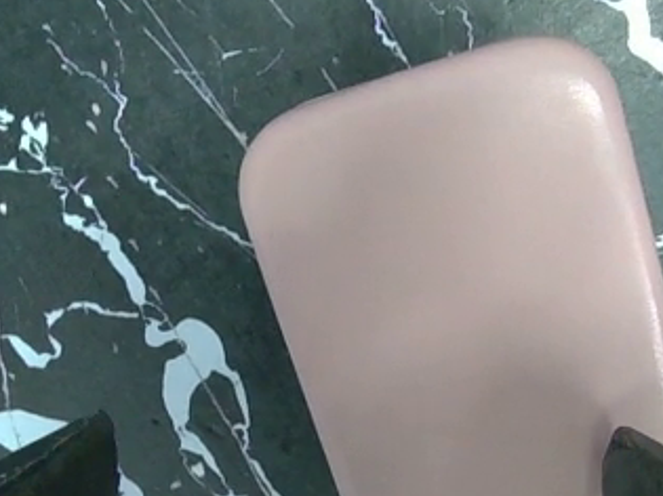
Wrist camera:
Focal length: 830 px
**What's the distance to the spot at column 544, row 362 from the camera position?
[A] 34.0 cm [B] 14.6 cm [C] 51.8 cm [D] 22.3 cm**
B

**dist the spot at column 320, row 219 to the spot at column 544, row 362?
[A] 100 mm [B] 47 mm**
B

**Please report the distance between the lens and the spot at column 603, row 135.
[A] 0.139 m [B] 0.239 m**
A

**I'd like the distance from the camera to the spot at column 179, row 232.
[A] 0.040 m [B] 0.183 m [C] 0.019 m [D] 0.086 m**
B

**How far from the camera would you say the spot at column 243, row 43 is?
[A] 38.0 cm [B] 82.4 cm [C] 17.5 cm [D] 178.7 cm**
C

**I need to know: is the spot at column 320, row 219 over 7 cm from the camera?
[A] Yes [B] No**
A

